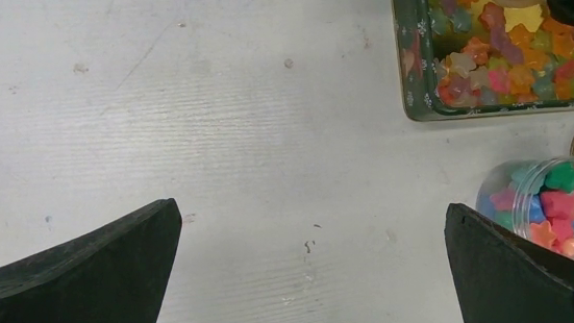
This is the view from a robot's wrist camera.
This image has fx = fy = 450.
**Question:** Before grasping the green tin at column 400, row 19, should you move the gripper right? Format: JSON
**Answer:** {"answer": true}

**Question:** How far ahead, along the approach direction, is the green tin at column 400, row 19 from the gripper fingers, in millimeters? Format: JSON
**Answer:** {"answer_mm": 205}

